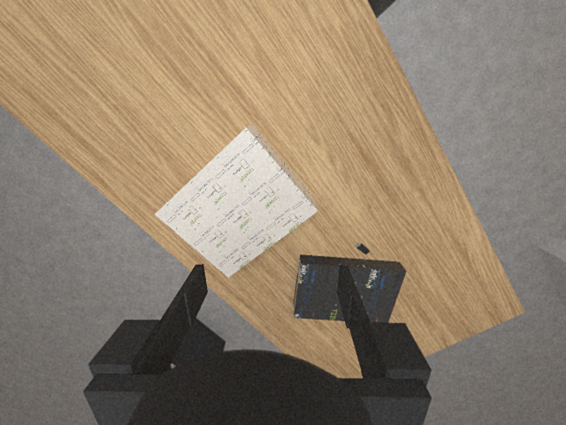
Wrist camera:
Find the difference in distance from the camera, the spot at pixel [509, 80] versus the box at [239, 204]. 82.1 centimeters
Taking depth into account, what's the distance between the book at [323, 286] and the plug at [363, 248]? 10.7 centimeters
Find the distance between the plug at [363, 248] and the camera. 46.8 centimeters
